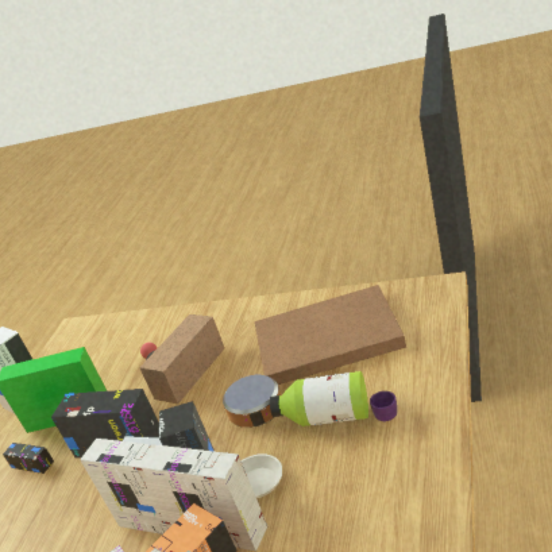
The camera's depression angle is 29°.
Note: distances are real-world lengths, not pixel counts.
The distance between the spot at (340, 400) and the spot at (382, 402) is 2.9 inches.
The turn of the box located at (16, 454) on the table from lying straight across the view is 23°.
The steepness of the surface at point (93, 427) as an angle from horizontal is 90°.
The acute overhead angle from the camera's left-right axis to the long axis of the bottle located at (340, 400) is 6°.
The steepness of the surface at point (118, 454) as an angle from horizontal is 0°.
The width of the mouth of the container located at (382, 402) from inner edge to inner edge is 1.2 inches.
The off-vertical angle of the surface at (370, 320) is 90°.
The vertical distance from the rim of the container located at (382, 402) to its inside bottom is 0.9 inches.
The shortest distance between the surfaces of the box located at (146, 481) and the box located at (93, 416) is 3.6 inches.
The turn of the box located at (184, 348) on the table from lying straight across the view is 61°.
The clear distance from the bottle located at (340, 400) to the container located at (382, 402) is 0.2 inches.
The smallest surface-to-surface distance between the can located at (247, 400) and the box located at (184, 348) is 3.7 inches.
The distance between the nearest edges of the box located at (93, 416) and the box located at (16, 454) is 1.4 inches.
